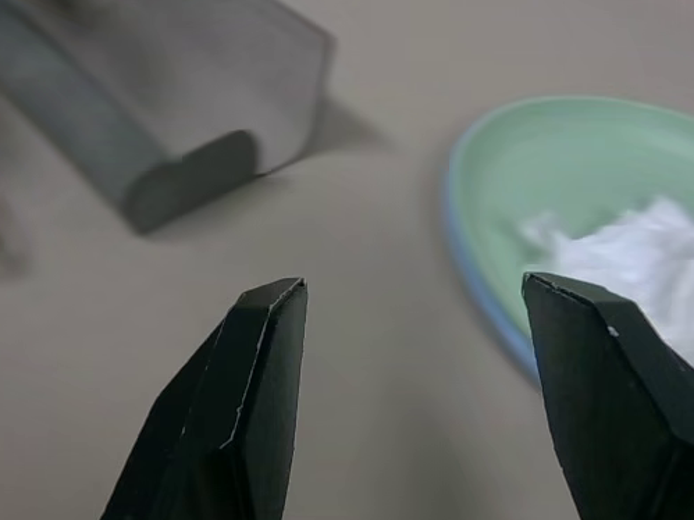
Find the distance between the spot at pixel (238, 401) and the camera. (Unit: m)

0.067m.

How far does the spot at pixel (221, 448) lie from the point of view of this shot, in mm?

62mm.

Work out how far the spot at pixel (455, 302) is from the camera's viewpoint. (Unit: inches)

7.7in.

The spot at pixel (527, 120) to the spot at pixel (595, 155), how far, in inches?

1.5in.

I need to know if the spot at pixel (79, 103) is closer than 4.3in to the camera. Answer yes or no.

No.

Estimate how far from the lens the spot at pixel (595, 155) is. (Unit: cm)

25.7cm.

